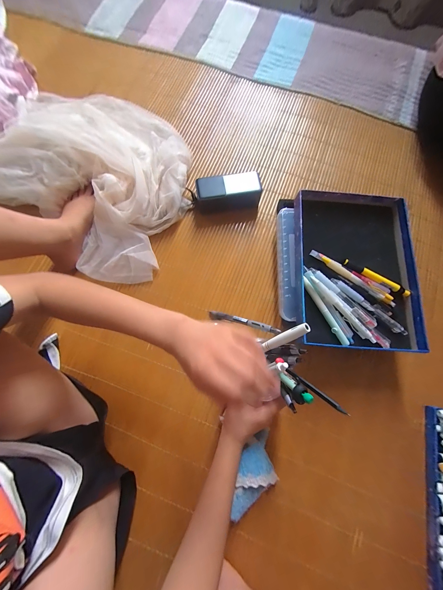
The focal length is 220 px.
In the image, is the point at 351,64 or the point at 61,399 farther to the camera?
the point at 351,64

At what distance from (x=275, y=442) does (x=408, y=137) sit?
2.458 ft

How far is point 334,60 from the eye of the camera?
0.578m

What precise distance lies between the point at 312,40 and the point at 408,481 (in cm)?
100.5

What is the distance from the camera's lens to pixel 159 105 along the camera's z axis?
641 mm

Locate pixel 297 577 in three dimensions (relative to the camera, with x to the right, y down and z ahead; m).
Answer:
(0.109, 0.409, 0.317)

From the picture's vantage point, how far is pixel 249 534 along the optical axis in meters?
0.330

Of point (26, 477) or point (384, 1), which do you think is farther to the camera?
point (384, 1)

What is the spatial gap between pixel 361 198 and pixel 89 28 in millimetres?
934

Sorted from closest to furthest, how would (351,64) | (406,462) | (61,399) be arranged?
(61,399) → (406,462) → (351,64)

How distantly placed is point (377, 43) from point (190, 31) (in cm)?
49.9

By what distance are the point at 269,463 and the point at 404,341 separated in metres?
0.284

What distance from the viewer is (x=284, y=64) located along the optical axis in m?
0.587

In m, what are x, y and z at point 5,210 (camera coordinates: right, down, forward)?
(-0.285, -0.111, 0.289)

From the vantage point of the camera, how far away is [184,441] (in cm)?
35.7

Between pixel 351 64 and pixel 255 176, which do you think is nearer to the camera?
pixel 255 176

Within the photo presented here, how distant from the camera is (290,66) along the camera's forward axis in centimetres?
58.2

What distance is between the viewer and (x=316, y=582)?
1.033 ft

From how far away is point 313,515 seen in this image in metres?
0.335

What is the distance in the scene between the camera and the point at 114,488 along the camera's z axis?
31.5 centimetres

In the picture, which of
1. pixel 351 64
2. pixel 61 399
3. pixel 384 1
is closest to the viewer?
pixel 61 399

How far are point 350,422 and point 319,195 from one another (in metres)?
0.392

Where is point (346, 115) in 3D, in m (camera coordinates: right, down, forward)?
(0.308, -0.441, 0.541)
